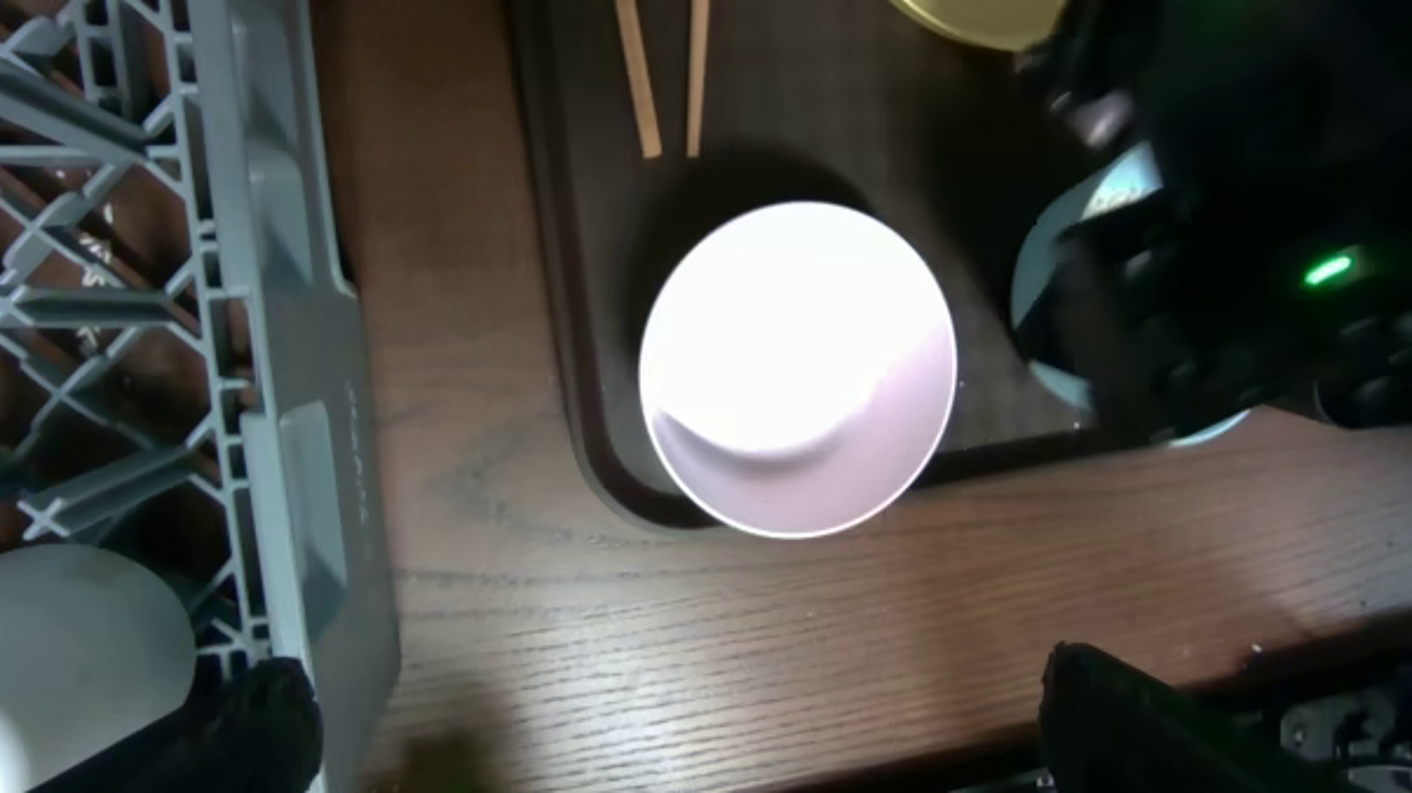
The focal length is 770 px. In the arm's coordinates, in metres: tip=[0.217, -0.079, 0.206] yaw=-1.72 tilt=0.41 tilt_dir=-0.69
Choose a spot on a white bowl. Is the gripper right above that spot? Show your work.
White bowl: pixel (798, 355)
Going straight down, the gripper lands at: (545, 448)
Offset right in the picture ≈ 0.102 m
Offset up in the picture ≈ 0.039 m
Picture right, in the arm's axes = (cos(yaw), sin(yaw)) = (cos(-1.72), sin(-1.72)) = (-0.149, -0.989)
Picture up, in the arm's axes = (-sin(yaw), cos(yaw)) = (0.989, -0.149)
Move = offset right · picture right + offset up · picture up = 0.102 · (-0.149, -0.989) + 0.039 · (0.989, -0.149) = (0.023, -0.107) m
Goal = tip + move = (0.217, -0.079) + (0.023, -0.107) = (0.240, -0.186) m
Distance to move = √(0.023² + (-0.107)²) = 0.109 m
Lined up (within 0.02 m)? 0.109 ≥ 0.02, so no
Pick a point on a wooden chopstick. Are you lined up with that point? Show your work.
Wooden chopstick: pixel (632, 71)
Going straight down, the gripper lands at: (545, 448)
Offset right in the picture ≈ 0.033 m
Offset up in the picture ≈ 0.145 m
Picture right, in the arm's axes = (cos(yaw), sin(yaw)) = (cos(-1.72), sin(-1.72)) = (-0.149, -0.989)
Picture up, in the arm's axes = (-sin(yaw), cos(yaw)) = (0.989, -0.149)
Move = offset right · picture right + offset up · picture up = 0.033 · (-0.149, -0.989) + 0.145 · (0.989, -0.149) = (0.138, -0.054) m
Goal = tip + move = (0.217, -0.079) + (0.138, -0.054) = (0.355, -0.133) m
Distance to move = √(0.138² + (-0.054)²) = 0.148 m
Lined up (within 0.02 m)? 0.148 ≥ 0.02, so no
